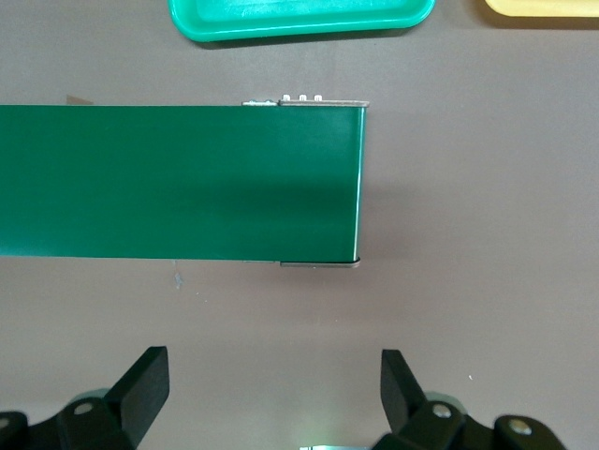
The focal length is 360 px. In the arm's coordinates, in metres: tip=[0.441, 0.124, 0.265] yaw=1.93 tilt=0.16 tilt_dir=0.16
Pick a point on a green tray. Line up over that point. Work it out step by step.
Green tray: pixel (204, 21)
Going straight down, the gripper lands at: (295, 233)
Gap right in the image ≈ -0.091 m
Gap up in the image ≈ 0.203 m
Image right, in the arm's axes = (cos(yaw), sin(yaw)) = (cos(1.93), sin(1.93)) = (-0.352, 0.936)
Image up, in the arm's axes = (-sin(yaw), cos(yaw)) = (-0.936, -0.352)
Move = gap right * image right + gap up * image up = -0.091 * (-0.352, 0.936) + 0.203 * (-0.936, -0.352) = (-0.158, -0.157) m
Target = tip + move = (0.441, 0.124) + (-0.158, -0.157) = (0.283, -0.033) m
Length of the move = sqrt((-0.158)^2 + (-0.157)^2) = 0.223 m
Lined up already (within 0.02 m)? 0.223 >= 0.02, so no
